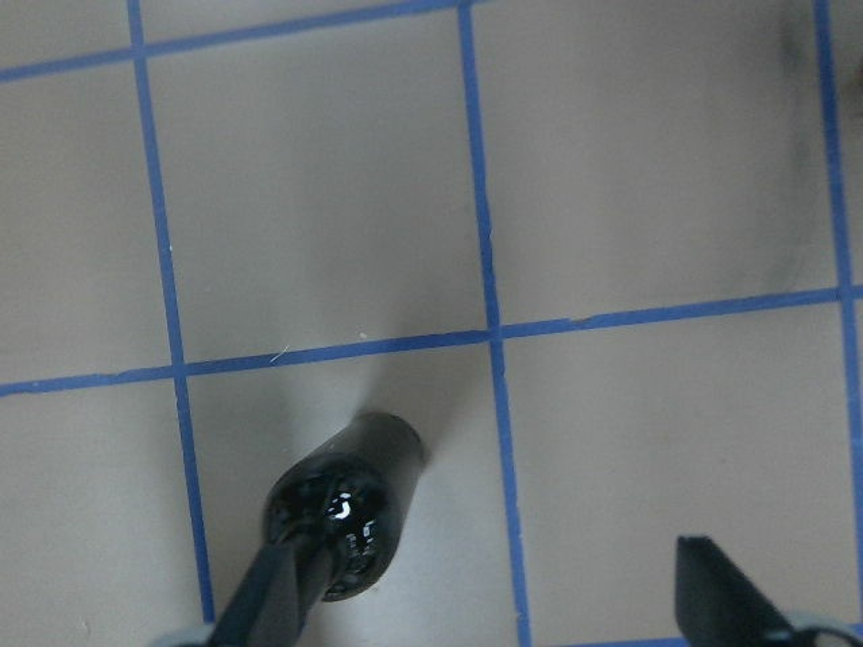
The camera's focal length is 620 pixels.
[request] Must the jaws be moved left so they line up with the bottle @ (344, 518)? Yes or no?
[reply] Yes.
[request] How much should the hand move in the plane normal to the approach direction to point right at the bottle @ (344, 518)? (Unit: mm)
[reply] It's 55 mm left and 46 mm down in the gripper's frame.
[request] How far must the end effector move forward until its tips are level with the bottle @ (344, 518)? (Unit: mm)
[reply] Something like 132 mm.
